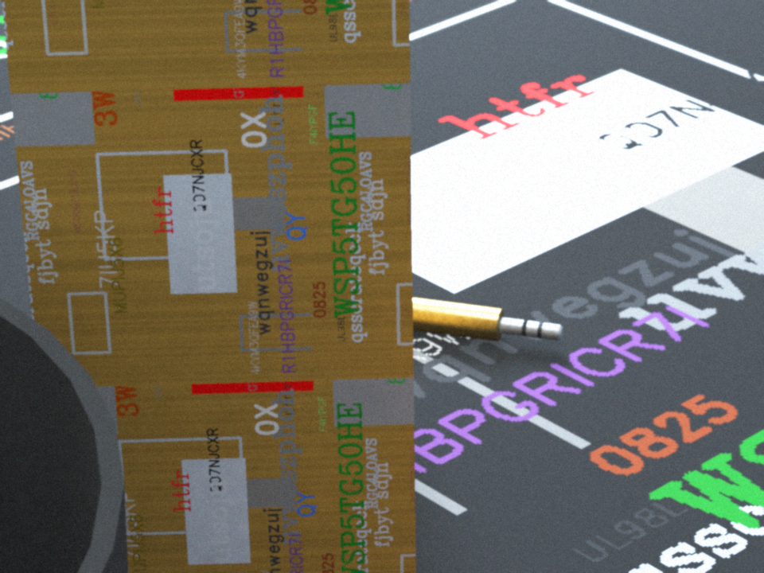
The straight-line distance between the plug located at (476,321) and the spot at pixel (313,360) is 132 millimeters.
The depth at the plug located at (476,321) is 552 millimeters.
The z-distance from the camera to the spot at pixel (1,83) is 682 millimeters.
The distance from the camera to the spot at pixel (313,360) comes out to 425 millimeters.
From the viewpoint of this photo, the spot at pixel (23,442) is 382 millimeters away.
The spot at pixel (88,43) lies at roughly 395 millimeters from the camera.
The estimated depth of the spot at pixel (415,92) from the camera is 673 millimeters.
